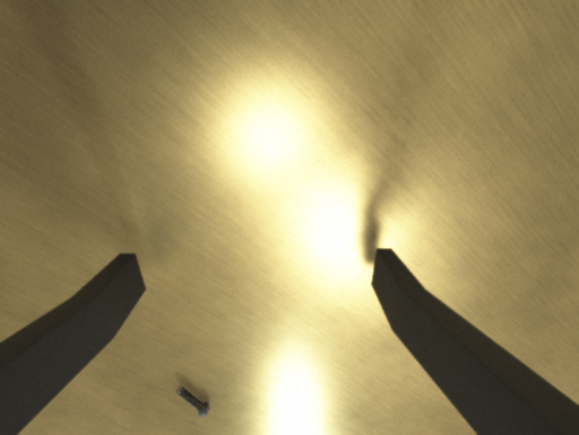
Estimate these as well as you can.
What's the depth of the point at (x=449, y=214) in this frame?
4.2 inches
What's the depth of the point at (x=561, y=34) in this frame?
3.2 inches
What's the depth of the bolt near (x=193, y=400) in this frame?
5.9 inches
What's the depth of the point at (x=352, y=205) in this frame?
4.1 inches
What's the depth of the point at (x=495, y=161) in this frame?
3.8 inches
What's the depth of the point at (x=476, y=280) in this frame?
4.8 inches
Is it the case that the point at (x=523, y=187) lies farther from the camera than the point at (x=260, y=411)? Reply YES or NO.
NO
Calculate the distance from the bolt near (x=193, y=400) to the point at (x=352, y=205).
5.4 inches
